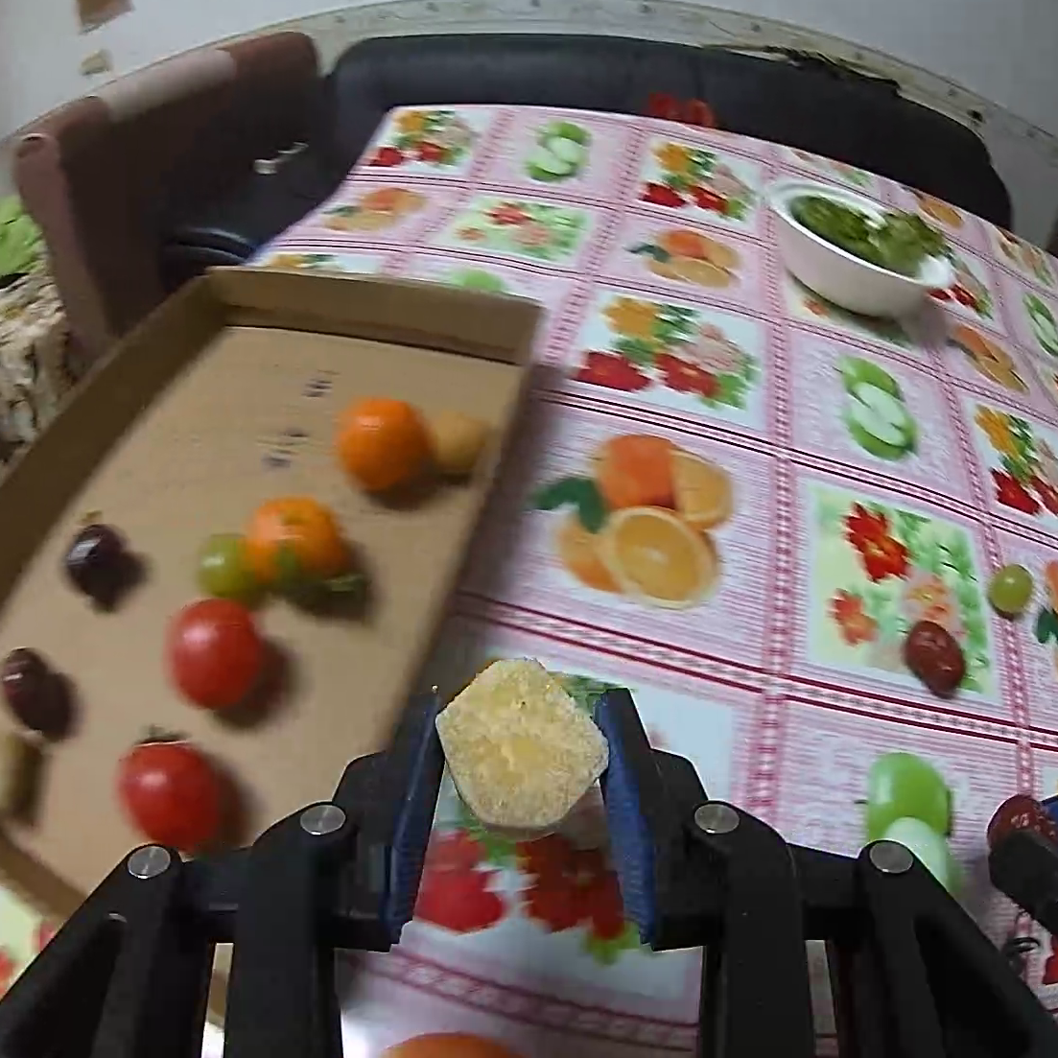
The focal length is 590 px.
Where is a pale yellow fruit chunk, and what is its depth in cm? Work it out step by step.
Pixel: (521, 758)
Edges: (462, 690), (574, 808)
Size in pixels = √((574 − 462)² + (808 − 690)²) = 163 px
Real size ≈ 3.0 cm
Depth = focal length × real size ÷ size in pixels = 590 × 3.0 ÷ 163 = 10.9 cm
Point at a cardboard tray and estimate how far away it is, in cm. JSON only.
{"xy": [68, 463], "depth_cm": 22.5}
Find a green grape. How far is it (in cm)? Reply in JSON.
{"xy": [226, 564], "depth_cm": 18.6}
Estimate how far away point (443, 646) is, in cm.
20.0
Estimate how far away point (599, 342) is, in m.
0.31
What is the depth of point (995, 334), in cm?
35.6
